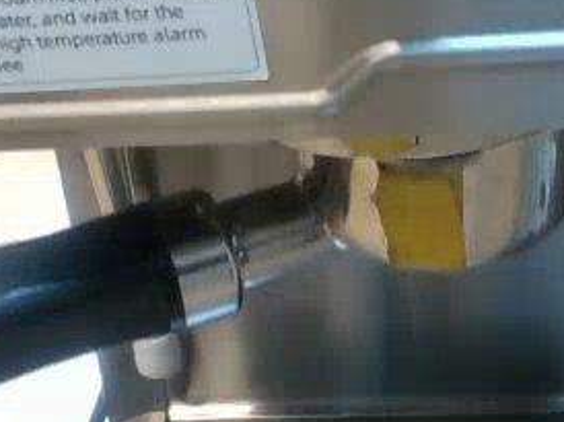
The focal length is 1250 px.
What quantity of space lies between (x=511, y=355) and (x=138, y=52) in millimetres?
198

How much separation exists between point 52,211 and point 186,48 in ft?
1.08

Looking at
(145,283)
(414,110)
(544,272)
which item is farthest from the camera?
(544,272)

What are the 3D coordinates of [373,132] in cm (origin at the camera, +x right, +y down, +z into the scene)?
(1.4, -1.2, 19.1)

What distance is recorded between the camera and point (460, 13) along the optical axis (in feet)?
0.58

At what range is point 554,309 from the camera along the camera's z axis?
0.34 metres

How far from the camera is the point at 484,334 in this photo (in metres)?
0.35

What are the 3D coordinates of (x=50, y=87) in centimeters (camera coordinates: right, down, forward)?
(-3.4, -1.9, 19.3)

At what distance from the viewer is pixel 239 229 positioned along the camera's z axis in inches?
9.76

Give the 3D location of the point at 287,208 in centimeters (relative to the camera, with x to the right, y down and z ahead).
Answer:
(0.1, 0.0, 25.3)

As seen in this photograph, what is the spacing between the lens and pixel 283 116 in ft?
0.63

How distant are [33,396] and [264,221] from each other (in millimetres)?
178

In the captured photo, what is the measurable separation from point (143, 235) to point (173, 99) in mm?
56

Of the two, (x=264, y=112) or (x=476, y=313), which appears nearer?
(x=264, y=112)

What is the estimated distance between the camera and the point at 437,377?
36.2 centimetres

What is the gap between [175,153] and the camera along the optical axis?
32.2cm

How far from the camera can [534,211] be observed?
23.8cm

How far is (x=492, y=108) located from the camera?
18.5 centimetres

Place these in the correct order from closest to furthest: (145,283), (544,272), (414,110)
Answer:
1. (414,110)
2. (145,283)
3. (544,272)

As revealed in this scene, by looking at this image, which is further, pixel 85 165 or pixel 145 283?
pixel 85 165

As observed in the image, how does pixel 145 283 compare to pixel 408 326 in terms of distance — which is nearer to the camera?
pixel 145 283

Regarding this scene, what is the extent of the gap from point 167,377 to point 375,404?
61mm
